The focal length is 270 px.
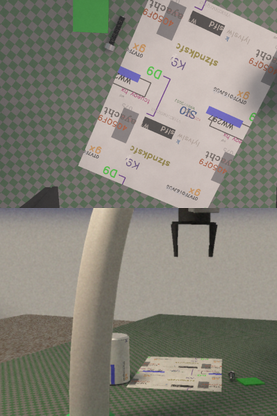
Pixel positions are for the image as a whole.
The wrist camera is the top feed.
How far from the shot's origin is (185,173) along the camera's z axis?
407mm

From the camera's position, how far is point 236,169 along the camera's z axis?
400 millimetres

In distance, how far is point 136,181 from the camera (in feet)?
1.36

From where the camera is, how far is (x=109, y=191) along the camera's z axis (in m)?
0.42

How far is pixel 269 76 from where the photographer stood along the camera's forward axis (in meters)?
0.37

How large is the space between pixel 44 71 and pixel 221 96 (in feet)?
0.85

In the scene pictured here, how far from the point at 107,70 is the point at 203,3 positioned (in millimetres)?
163

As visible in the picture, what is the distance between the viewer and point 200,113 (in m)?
0.39

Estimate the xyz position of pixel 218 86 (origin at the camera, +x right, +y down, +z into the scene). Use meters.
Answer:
(0.116, -0.026, 0.379)

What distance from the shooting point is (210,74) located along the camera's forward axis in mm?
377

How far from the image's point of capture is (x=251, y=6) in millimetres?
355

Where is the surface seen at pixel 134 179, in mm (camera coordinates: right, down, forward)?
(-6, 116, 415)
